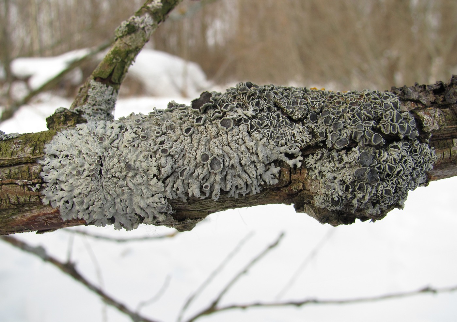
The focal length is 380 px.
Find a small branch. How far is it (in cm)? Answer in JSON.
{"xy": [119, 239], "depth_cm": 17.3}
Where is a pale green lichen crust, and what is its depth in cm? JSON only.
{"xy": [238, 153], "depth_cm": 10.5}
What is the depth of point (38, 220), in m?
0.104
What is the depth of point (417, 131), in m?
0.108
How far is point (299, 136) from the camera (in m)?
0.107
